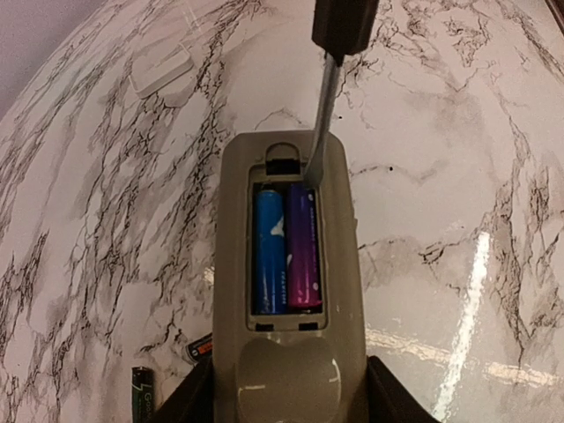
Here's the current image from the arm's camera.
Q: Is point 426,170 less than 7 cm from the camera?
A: no
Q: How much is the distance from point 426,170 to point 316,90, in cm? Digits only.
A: 8.7
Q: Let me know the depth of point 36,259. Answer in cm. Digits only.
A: 17.6
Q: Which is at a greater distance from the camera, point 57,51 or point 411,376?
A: point 57,51
